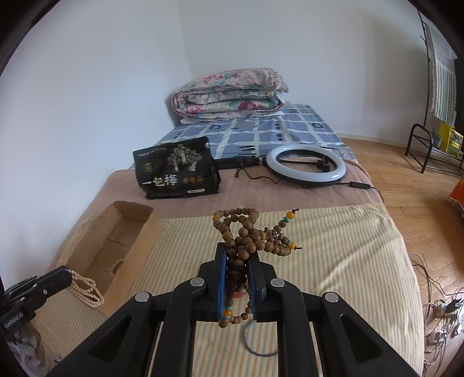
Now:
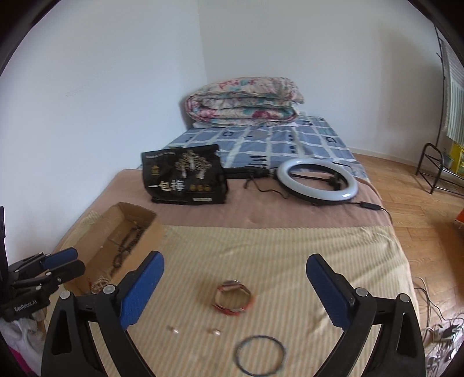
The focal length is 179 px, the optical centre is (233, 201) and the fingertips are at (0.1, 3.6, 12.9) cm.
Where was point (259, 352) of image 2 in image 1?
[265, 331]
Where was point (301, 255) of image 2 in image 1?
[296, 234]
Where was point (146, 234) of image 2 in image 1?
[144, 229]
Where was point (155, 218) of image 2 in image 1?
[152, 213]
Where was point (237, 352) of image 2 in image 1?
[244, 333]
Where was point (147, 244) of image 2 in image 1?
[146, 238]
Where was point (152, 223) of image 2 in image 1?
[149, 218]
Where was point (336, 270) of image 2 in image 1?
[331, 246]
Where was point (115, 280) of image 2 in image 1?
[118, 277]
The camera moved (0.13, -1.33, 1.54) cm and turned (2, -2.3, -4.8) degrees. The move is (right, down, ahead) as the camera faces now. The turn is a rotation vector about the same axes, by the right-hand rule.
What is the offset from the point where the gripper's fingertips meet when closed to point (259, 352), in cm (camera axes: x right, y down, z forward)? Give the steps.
In image 1: (265, 331)
Lens distortion: too large to triangulate
Estimated depth: about 18.7 cm
Right of the camera: about 3.8 cm
Down from the camera: about 21.9 cm
From the fingertips = (right, down, depth) - fingertips = (3.8, 21.9, 18.7) - (0.1, 3.6, 12.9) = (3.7, 18.3, 5.8) cm
Between the fingers? no
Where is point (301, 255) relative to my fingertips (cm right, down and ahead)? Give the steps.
In image 1: (296, 234)
Lens distortion: small
Without the rotation = (296, 234) rotated by (-2, 2.3, 4.8) degrees = (301, 247)
Shift in y = 247 - 255 = -8 px, too small to triangulate
Estimated depth: about 31.0 cm
Right of the camera: about 13.0 cm
Down from the camera: about 10.2 cm
From the fingertips = (right, down, depth) - fingertips = (13.0, 10.2, 31.0) - (0.1, 3.6, 12.9) = (12.9, 6.6, 18.1) cm
Between the fingers? no
